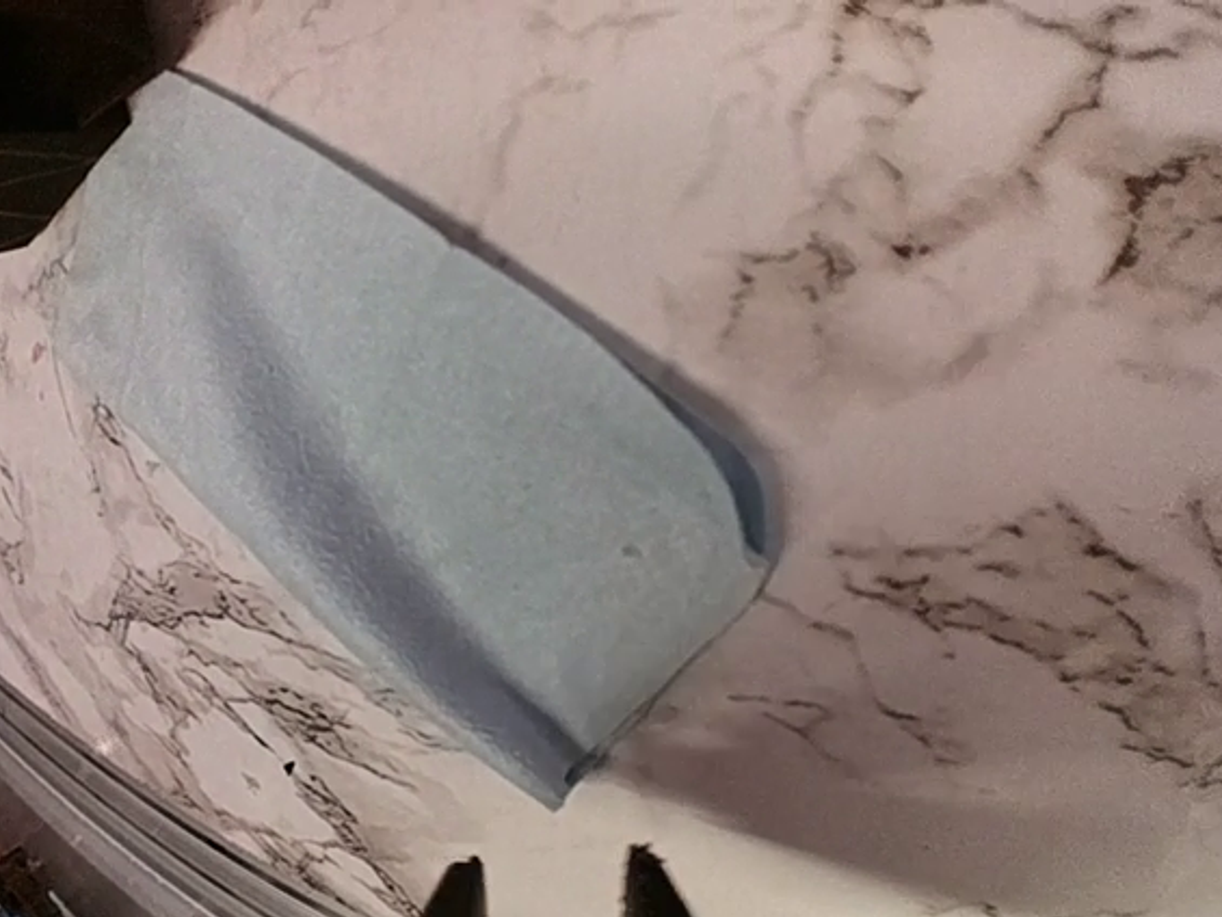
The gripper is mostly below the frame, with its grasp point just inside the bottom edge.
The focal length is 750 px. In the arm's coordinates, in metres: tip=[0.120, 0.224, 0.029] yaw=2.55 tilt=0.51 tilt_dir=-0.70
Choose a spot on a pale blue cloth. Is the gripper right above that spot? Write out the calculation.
Pale blue cloth: pixel (498, 517)
Where the gripper would land: (615, 802)
Error right in the picture ≈ -0.019 m
Error up in the picture ≈ 0.044 m
Picture right, in the arm's axes = (cos(yaw), sin(yaw)) = (cos(2.55), sin(2.55)) = (-0.830, 0.558)
Picture up, in the arm's axes = (-sin(yaw), cos(yaw)) = (-0.558, -0.830)
Move = error right × picture right + error up × picture up = -0.019 × (-0.830, 0.558) + 0.044 × (-0.558, -0.830) = (-0.009, -0.047) m
Goal = tip + move = (0.120, 0.224) + (-0.009, -0.047) = (0.111, 0.177) m
Distance to move = √((-0.009)² + (-0.047)²) = 0.048 m
Lined up (within 0.02 m)? 0.048 ≥ 0.02, so no
